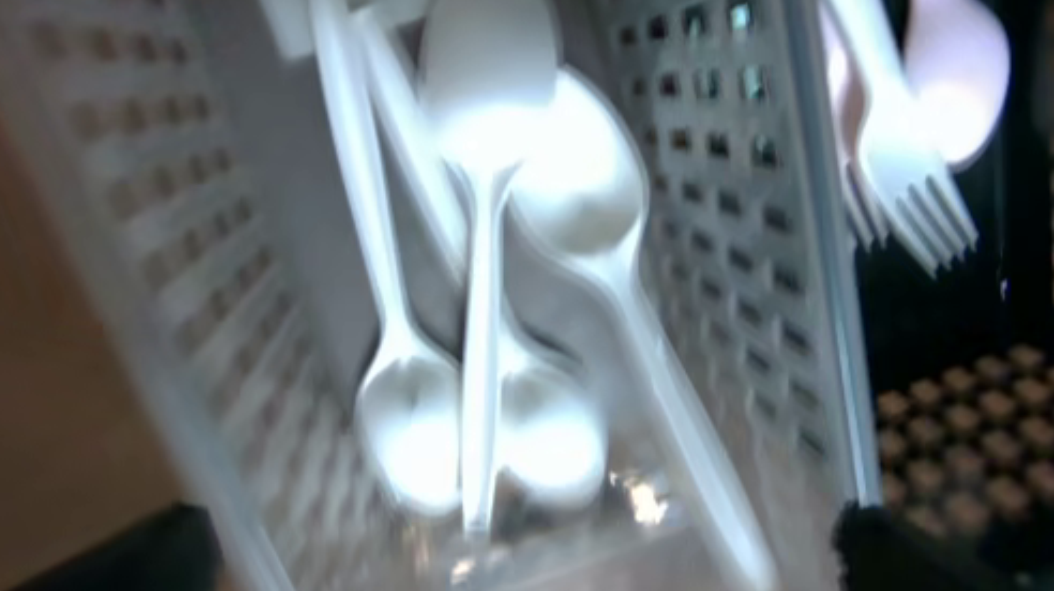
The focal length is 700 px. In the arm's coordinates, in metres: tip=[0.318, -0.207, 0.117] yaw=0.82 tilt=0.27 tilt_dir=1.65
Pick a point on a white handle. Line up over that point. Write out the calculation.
White handle: at (339, 61)
Where the gripper would land: (443, 308)
Offset right in the image ≈ -0.027 m
Offset up in the image ≈ 0.070 m
Image right, in the arm's axes = (cos(yaw), sin(yaw)) = (cos(0.82), sin(0.82)) = (0.682, 0.731)
Image up, in the arm's axes = (-sin(yaw), cos(yaw)) = (-0.731, 0.682)
Move = offset right × image right + offset up × image up = -0.027 × (0.682, 0.731) + 0.070 × (-0.731, 0.682) = (-0.070, 0.028) m
New position = tip + move = (0.318, -0.207) + (-0.070, 0.028) = (0.248, -0.179) m
Length of the move = √((-0.070)² + 0.028²) = 0.075 m
Lined up already (within 0.02 m)? 0.075 ≥ 0.02, so no
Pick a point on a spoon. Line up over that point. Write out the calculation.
Spoon: at (579, 198)
Where the gripper would land: (443, 308)
Offset right in the image ≈ 0.037 m
Offset up in the image ≈ 0.034 m
Image right, in the arm's axes = (cos(yaw), sin(yaw)) = (cos(0.82), sin(0.82)) = (0.682, 0.731)
Image up, in the arm's axes = (-sin(yaw), cos(yaw)) = (-0.731, 0.682)
Move = offset right × image right + offset up × image up = 0.037 × (0.682, 0.731) + 0.034 × (-0.731, 0.682) = (0.000, 0.050) m
New position = tip + move = (0.318, -0.207) + (0.000, 0.050) = (0.318, -0.157) m
Length of the move = √(0.000² + 0.050²) = 0.050 m
Lined up already (within 0.02 m)? 0.050 ≥ 0.02, so no
